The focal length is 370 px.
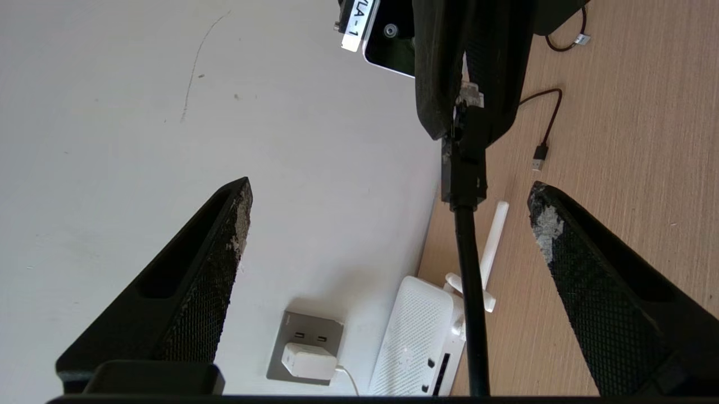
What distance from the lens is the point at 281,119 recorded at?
19.91 inches

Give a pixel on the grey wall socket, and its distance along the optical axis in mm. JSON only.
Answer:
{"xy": [301, 335], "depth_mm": 490}

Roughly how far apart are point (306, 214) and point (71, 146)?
0.28 meters

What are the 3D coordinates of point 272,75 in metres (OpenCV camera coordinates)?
(-0.122, -0.180, 0.504)

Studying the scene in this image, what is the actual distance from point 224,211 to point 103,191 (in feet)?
1.39

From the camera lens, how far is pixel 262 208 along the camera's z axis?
1.601 feet

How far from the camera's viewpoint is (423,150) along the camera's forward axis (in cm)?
60.2

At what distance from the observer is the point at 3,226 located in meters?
0.38

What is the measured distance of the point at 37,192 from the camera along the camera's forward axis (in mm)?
391

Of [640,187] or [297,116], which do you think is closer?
[640,187]

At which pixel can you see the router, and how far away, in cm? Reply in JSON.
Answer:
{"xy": [415, 330], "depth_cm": 48.5}

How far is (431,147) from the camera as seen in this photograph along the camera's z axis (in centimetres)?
61.0

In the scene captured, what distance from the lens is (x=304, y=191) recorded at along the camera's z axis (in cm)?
51.2

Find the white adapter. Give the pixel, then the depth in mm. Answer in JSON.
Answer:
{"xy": [308, 361], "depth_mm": 457}

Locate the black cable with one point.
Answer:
(469,280)

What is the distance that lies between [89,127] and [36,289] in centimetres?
18.5

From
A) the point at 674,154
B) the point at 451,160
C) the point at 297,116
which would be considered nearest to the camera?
the point at 451,160

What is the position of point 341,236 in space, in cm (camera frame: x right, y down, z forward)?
(-2.8, 4.5, 53.3)

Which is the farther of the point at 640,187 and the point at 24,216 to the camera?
the point at 24,216

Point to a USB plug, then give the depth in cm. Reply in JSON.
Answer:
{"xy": [541, 157], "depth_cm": 43.0}

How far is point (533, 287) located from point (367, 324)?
0.25 m

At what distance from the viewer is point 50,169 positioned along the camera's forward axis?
397 millimetres
